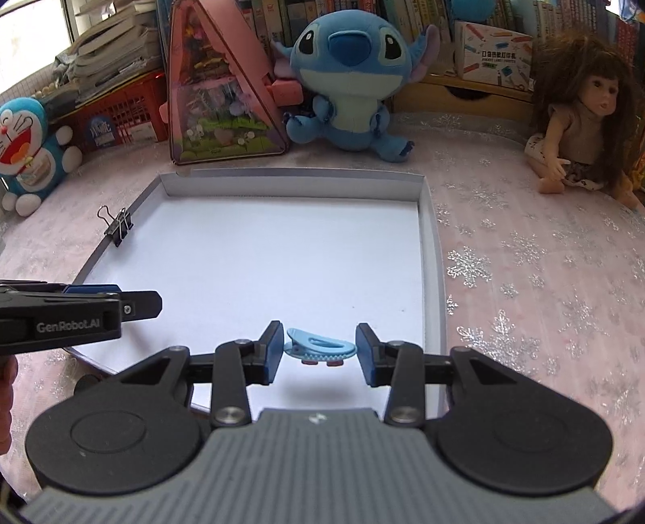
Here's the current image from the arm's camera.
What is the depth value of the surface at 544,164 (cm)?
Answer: Approx. 30 centimeters.
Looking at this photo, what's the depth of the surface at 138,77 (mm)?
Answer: Approx. 366 millimeters.
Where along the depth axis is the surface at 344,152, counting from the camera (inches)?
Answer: Approx. 14 inches.
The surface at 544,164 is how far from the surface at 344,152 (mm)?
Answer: Approx. 272 millimeters.
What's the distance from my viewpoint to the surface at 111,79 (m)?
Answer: Approx. 0.36 meters.
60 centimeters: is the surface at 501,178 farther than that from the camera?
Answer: No.
